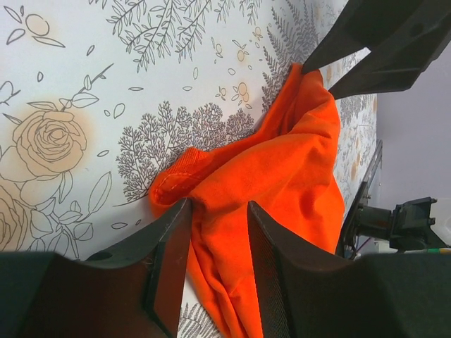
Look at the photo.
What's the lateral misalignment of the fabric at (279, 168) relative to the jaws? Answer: Right 38 mm.
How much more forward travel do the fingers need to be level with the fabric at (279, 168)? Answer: Approx. 30 mm.
